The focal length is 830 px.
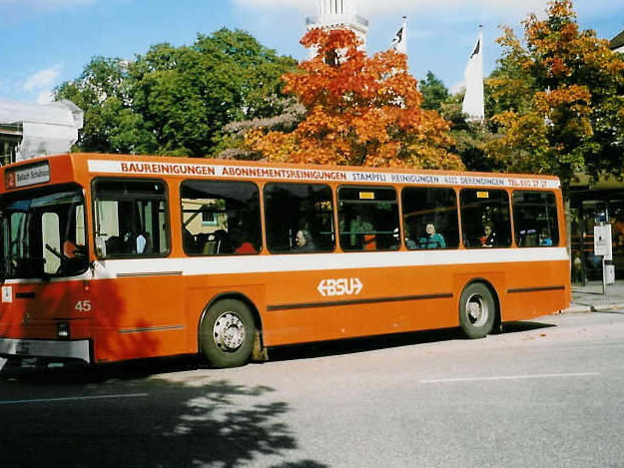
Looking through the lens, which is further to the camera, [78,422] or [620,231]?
[620,231]

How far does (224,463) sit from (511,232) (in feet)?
35.2

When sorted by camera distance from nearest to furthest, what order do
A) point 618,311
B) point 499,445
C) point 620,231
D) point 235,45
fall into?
point 499,445 < point 618,311 < point 620,231 < point 235,45

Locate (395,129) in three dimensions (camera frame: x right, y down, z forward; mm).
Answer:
(2533, -3176, 25194)

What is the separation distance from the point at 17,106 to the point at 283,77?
34788mm

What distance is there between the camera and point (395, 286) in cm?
1339

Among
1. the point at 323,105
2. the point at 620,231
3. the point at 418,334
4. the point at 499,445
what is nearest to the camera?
the point at 499,445

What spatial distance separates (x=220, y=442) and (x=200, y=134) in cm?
4614

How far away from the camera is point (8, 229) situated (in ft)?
35.7

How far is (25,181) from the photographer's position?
10526mm

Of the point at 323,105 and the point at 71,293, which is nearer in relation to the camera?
the point at 71,293

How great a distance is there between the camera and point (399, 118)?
23.8 metres

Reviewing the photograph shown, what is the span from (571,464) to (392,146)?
1832 cm

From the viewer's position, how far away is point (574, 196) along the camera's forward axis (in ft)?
89.0

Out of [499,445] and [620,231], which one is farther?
[620,231]

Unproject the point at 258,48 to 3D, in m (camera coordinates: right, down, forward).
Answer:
(-3.71, -12.78, 56.71)

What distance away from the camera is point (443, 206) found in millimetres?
14433

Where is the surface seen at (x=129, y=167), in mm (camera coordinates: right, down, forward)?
(-2320, -850, 10395)

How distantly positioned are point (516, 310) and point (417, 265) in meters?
2.74

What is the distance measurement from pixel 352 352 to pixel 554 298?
513cm

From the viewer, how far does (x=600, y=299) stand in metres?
22.4

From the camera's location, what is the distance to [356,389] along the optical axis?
8.96 metres

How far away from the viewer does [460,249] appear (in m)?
14.6
